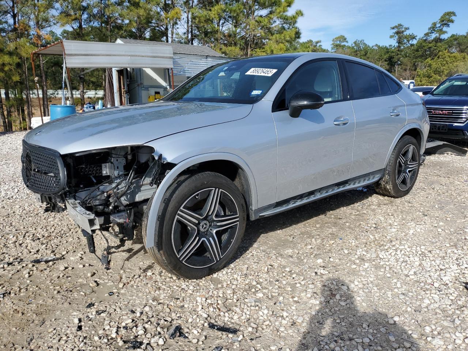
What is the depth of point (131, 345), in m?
2.23
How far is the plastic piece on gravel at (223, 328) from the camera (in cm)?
238.5
